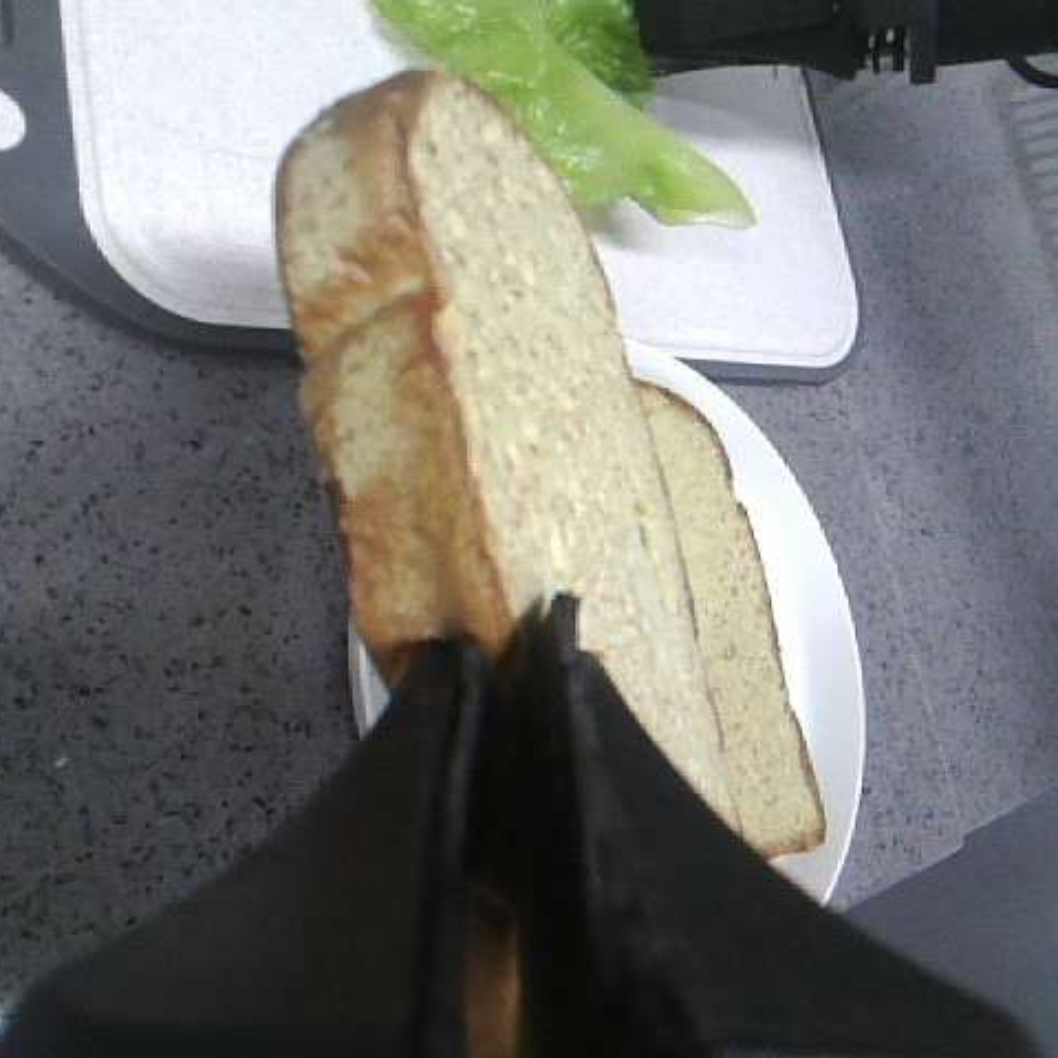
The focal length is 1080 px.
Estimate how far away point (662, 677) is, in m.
0.156
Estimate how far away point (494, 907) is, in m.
0.110
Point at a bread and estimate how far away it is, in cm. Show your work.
Pixel: (763, 743)
Edge pixels: (676, 396), (789, 852)
Span in the image = √((789 − 676)² + (852 − 396)²) = 470 px
Physical span ≈ 13.5 cm
Depth = focal length × physical span / span in the image = 1080 × 13.5 / 470 = 31.0 cm
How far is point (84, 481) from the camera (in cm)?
23.5
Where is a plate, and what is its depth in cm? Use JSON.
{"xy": [816, 638], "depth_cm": 35.4}
